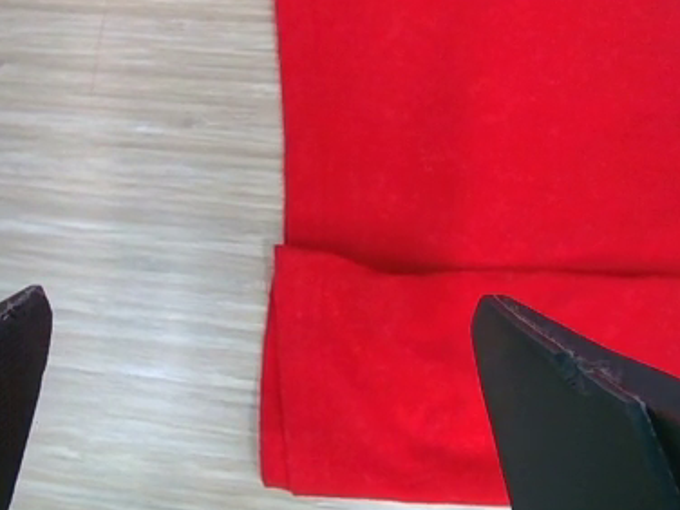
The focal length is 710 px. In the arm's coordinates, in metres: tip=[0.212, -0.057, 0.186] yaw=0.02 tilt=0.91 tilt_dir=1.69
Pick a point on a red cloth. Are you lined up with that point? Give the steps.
Red cloth: pixel (568, 2)
Where the gripper would land if lowered straight down: (321, 274)
Error right in the picture ≈ 0.108 m
Error up in the picture ≈ 0.118 m
Picture right, in the arm's axes = (cos(yaw), sin(yaw)) = (cos(0.02), sin(0.02)) = (1.000, 0.020)
Picture up, in the arm's axes = (-sin(yaw), cos(yaw)) = (-0.020, 1.000)
Move = error right * picture right + error up * picture up = 0.108 * (1.000, 0.020) + 0.118 * (-0.020, 1.000) = (0.106, 0.120) m
New position = tip + move = (0.212, -0.057) + (0.106, 0.120) = (0.318, 0.063) m
Distance to move = sqrt(0.106^2 + 0.120^2) = 0.160 m
Lined up (within 0.02 m)? 0.160 >= 0.02, so no
